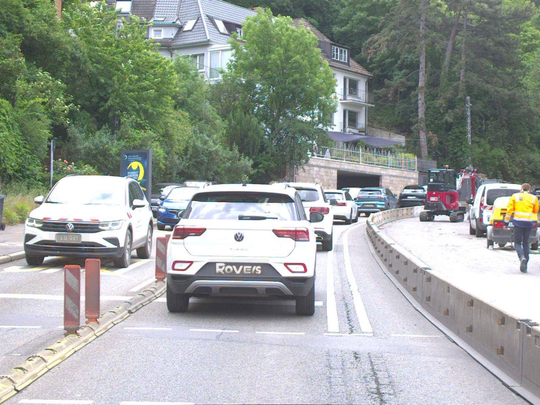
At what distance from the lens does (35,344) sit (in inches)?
433

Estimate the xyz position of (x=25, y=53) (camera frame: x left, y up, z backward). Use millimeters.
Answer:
(9040, 5458, -42743)

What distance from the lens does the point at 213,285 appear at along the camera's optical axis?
1268cm

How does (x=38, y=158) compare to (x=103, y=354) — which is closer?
(x=103, y=354)

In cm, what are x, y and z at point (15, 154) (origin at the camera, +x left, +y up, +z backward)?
(873, 162, -3960)

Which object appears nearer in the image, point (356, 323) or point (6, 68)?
point (356, 323)

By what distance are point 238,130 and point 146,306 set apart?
53964mm

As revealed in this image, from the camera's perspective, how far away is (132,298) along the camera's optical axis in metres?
15.5

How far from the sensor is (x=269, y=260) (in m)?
12.7

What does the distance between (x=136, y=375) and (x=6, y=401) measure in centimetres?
154

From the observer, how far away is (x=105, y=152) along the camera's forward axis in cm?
4710

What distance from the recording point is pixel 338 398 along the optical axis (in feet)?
27.7

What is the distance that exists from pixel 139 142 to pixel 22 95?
7.52 m

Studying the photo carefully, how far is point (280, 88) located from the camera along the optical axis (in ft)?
243

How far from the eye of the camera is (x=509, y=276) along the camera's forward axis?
2116 cm

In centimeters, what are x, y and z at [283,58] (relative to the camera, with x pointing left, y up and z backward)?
(-86, 904, -7318)

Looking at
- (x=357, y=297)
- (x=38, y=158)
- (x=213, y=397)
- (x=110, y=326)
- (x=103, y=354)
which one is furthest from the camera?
(x=38, y=158)

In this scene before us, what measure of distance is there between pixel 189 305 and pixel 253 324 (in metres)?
0.76

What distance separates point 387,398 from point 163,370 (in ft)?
6.66

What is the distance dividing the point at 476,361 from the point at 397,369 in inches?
36.1

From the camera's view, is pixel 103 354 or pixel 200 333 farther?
pixel 200 333

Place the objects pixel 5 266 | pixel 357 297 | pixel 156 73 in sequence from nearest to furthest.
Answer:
pixel 357 297 < pixel 5 266 < pixel 156 73

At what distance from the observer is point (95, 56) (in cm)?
4830
